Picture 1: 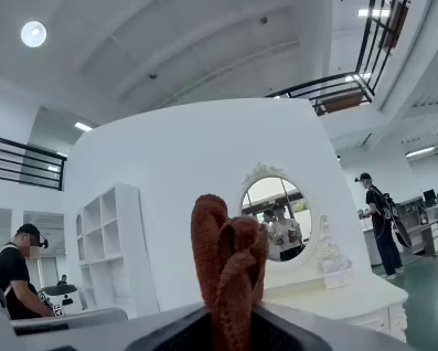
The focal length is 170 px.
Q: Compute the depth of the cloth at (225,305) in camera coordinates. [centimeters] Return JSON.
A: {"answer_cm": 6.9}
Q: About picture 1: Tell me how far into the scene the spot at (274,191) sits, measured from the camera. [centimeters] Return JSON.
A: {"answer_cm": 95.8}
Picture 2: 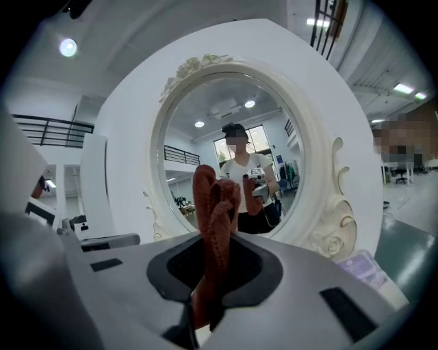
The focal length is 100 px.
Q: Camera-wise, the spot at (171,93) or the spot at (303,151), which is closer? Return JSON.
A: {"answer": "spot at (303,151)"}
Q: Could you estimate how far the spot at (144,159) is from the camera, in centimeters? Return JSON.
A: {"answer_cm": 34.3}
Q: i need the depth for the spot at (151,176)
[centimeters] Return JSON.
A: {"answer_cm": 32.6}
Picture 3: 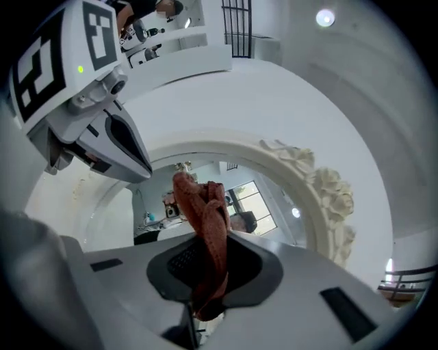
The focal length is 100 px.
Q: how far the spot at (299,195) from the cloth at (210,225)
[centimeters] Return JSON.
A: {"answer_cm": 17.6}
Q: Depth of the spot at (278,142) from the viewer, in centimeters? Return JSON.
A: {"answer_cm": 17.9}
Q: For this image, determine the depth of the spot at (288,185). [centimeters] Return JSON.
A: {"answer_cm": 17.8}
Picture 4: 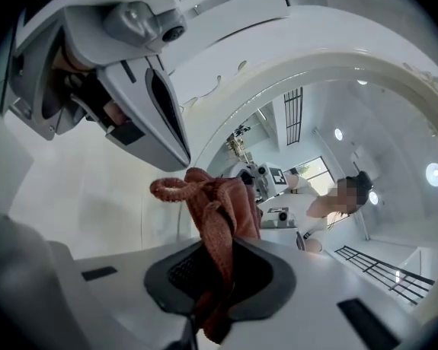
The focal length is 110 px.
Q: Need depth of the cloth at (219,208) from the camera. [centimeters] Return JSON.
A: {"answer_cm": 9.3}
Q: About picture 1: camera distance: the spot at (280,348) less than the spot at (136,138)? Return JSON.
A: {"answer": true}
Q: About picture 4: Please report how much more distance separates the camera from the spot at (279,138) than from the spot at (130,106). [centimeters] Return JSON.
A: {"answer_cm": 490.1}
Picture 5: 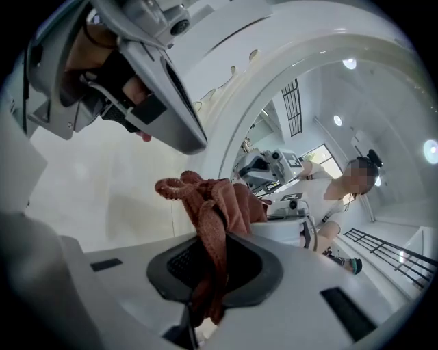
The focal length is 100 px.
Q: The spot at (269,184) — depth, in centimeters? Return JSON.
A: {"answer_cm": 23.4}
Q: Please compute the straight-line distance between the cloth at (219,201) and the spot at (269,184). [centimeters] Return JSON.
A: {"answer_cm": 18.4}
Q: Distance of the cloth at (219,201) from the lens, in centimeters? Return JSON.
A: {"answer_cm": 9.4}
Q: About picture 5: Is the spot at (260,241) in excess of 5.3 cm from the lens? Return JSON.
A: {"answer": true}
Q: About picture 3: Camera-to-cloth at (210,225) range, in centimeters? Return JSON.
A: {"answer_cm": 8.5}
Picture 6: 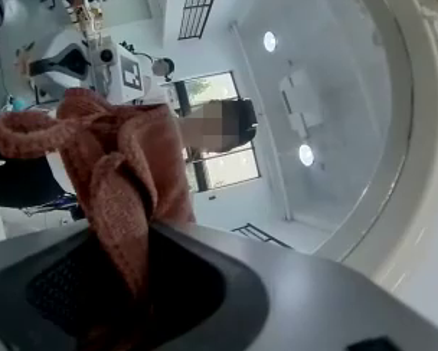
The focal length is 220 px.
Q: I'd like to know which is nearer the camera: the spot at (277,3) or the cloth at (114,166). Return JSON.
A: {"answer": "cloth at (114,166)"}
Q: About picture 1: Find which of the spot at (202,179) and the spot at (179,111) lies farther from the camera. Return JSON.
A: {"answer": "spot at (179,111)"}
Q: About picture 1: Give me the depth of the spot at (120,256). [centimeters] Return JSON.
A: {"answer_cm": 99.0}
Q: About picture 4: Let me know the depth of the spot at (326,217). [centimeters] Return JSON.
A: {"answer_cm": 44.1}
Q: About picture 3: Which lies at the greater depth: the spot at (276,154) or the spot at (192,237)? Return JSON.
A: {"answer": "spot at (276,154)"}
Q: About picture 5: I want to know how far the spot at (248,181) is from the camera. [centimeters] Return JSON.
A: {"answer_cm": 21.0}
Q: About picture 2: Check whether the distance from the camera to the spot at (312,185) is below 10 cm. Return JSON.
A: {"answer": false}
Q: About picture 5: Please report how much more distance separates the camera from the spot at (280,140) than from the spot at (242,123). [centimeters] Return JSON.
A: {"answer_cm": 492.2}
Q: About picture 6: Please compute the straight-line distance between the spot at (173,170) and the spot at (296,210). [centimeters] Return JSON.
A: {"answer_cm": 685.9}
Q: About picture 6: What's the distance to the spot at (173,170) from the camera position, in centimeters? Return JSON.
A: {"answer_cm": 11.4}
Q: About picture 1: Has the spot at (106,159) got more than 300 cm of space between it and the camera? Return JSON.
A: {"answer": false}
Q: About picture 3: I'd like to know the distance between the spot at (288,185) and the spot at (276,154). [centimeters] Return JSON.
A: {"answer_cm": 6.3}
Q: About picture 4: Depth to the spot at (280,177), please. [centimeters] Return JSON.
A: {"answer_cm": 27.9}
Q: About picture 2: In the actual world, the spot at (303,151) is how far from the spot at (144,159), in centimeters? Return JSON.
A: {"answer_cm": 49.2}
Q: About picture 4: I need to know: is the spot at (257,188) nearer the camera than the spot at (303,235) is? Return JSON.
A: {"answer": true}
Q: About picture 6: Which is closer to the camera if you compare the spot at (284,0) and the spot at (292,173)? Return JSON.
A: {"answer": "spot at (284,0)"}
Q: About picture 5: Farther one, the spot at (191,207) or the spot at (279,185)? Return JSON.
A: {"answer": "spot at (279,185)"}
